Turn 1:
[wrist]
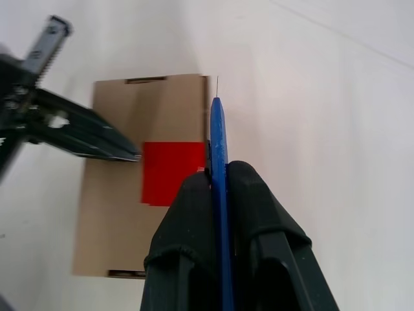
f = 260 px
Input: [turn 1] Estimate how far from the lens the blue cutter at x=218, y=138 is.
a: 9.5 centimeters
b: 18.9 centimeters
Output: a
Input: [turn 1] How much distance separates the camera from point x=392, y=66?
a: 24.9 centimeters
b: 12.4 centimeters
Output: a
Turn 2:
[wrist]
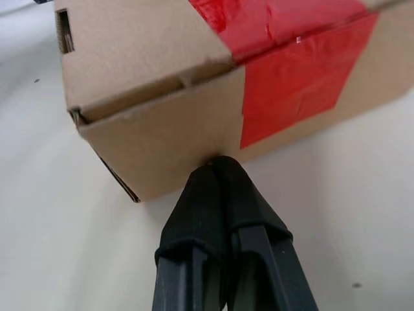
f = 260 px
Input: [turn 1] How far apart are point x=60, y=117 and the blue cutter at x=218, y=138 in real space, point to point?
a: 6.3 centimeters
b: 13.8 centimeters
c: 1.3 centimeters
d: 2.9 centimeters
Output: b
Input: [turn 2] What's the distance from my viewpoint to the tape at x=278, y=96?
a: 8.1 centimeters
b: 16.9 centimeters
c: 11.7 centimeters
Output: a
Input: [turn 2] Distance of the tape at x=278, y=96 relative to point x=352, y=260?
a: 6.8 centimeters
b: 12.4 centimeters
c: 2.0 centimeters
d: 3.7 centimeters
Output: a
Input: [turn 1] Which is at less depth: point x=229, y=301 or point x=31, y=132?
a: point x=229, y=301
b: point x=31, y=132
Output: a
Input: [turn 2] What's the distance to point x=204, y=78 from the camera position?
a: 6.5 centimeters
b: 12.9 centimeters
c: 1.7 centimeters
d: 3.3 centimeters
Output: a
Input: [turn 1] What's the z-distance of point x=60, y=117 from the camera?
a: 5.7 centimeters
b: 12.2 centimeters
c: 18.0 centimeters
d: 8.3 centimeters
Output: c
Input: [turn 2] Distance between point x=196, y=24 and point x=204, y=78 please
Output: 1.9 centimeters
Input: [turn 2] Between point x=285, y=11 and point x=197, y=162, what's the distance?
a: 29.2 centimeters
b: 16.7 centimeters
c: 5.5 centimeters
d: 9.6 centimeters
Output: c
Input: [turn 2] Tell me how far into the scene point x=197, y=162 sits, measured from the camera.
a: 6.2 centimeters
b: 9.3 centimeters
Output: b
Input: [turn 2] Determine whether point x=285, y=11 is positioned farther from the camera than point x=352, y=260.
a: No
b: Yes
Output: a
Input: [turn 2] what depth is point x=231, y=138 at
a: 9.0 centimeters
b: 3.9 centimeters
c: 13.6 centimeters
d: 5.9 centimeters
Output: a
